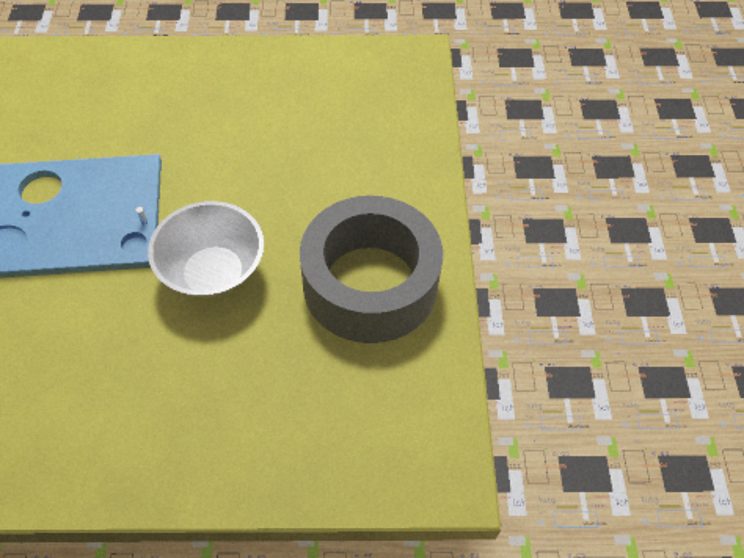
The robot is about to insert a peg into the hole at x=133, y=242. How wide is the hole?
Approximately 0.9 in.
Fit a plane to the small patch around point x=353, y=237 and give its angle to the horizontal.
Approximately 90 deg.
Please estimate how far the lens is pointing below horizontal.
Approximately 56 deg.
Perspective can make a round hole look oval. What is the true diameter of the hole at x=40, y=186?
Approximately 1.5 in.
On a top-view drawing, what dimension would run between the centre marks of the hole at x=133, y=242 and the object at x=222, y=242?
Approximately 3.0 in.
